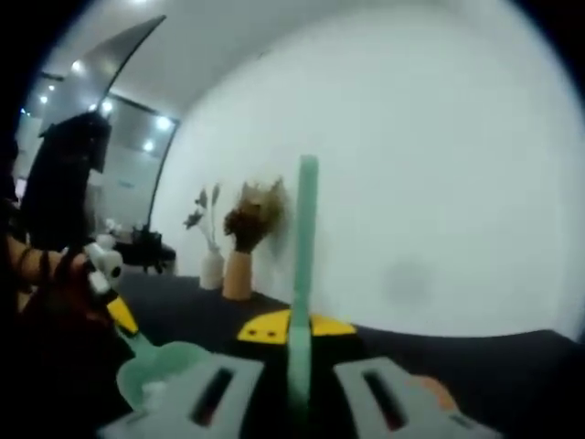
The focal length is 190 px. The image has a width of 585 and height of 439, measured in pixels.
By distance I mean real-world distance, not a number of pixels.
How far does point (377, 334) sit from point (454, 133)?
53.3 cm

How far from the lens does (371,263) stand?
0.429m

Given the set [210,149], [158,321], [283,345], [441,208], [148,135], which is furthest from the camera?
[148,135]

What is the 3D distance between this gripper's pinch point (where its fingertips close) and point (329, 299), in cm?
38.3

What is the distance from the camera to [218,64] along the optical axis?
1189 mm

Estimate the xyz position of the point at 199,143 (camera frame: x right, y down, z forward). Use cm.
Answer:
(-75.3, -57.3, 120.3)

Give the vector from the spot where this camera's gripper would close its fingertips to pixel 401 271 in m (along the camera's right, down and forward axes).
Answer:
(0.218, 0.061, 0.257)

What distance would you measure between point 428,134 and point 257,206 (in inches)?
20.97

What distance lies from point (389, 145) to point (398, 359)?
0.491 m

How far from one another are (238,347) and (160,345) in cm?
25.2

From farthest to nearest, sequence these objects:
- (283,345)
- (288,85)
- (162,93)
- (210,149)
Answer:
(162,93) > (210,149) > (288,85) > (283,345)

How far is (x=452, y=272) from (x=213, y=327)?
20.02 inches

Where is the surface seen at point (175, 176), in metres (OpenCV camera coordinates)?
(-1.122, -0.393, 1.411)

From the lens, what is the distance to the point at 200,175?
1051 mm

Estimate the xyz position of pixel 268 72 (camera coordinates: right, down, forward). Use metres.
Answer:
(-0.196, -0.883, 0.888)

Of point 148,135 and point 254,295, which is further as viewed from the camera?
point 148,135

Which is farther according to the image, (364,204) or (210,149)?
(210,149)

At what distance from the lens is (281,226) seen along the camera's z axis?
0.609 meters

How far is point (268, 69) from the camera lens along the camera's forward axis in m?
0.905

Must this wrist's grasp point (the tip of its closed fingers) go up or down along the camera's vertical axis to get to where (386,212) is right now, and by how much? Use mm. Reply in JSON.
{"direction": "up", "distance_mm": 73}

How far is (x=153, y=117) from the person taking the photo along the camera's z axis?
162.8 centimetres

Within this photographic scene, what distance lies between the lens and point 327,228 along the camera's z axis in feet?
1.688

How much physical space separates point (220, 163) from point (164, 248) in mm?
717

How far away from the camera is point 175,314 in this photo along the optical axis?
297 mm

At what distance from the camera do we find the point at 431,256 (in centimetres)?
35.0

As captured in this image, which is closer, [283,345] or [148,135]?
[283,345]

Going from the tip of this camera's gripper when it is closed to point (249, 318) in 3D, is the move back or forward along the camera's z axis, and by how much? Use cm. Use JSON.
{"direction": "forward", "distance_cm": 25.2}
